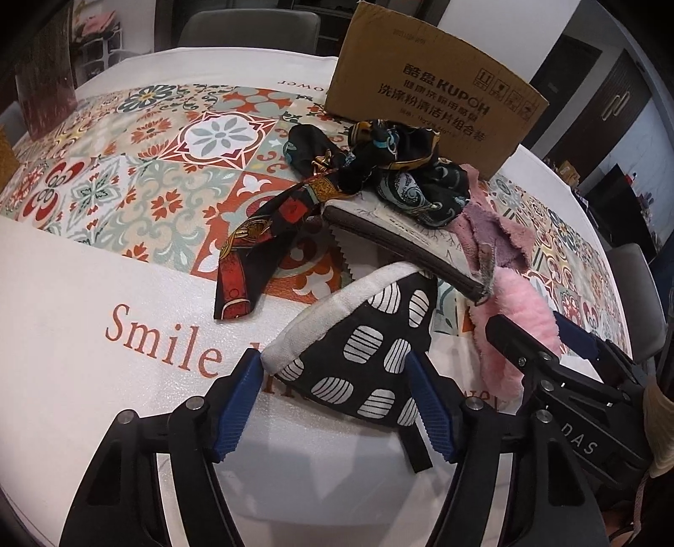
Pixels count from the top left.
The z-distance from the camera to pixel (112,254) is 13 centimetres.
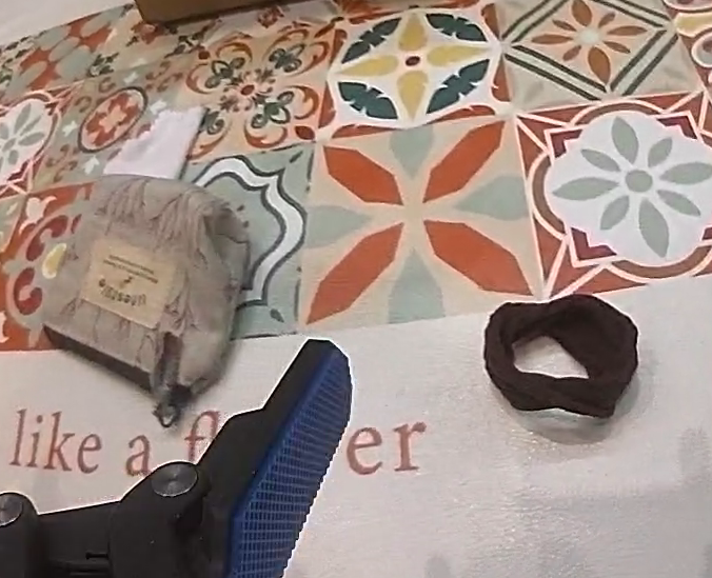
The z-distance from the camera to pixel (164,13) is 39 centimetres.
